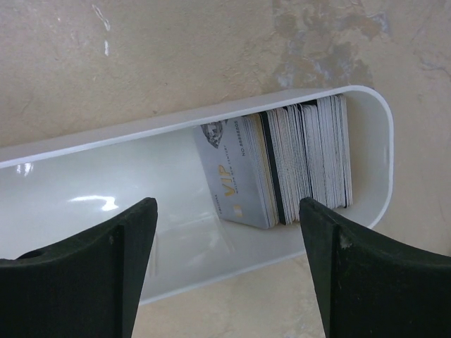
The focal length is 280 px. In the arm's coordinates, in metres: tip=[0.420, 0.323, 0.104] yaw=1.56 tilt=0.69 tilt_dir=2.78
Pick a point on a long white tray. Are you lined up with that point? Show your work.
Long white tray: pixel (65, 184)
Spot straight below the gripper: (201, 167)
Gap right in the image ≈ -0.104 m
Gap up in the image ≈ -0.007 m
Image right, in the arm's axes = (cos(yaw), sin(yaw)) = (cos(1.56), sin(1.56)) = (0.011, 1.000)
Image up, in the arm's axes = (-sin(yaw), cos(yaw)) = (-1.000, 0.011)
Move = gap right · image right + gap up · image up = -0.104 · (0.011, 1.000) + (-0.007) · (-1.000, 0.011) = (0.006, -0.104) m
Goal = tip + move = (0.420, 0.323) + (0.006, -0.104) = (0.426, 0.219) m
Length of the move = √(0.006² + (-0.104)²) = 0.104 m
Lined up (within 0.02 m)? 0.104 ≥ 0.02, so no
